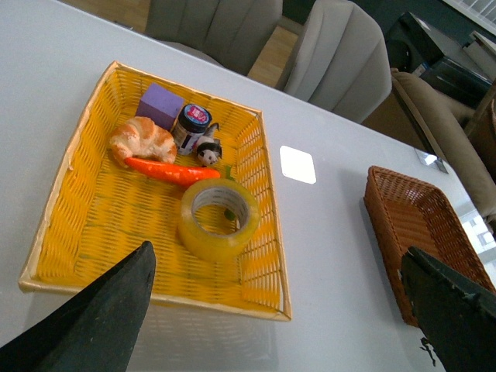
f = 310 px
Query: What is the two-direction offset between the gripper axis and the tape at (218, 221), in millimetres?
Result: Shift 52 mm to the left and 209 mm down.
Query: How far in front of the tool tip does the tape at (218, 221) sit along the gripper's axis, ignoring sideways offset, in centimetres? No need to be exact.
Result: It's 31 cm.
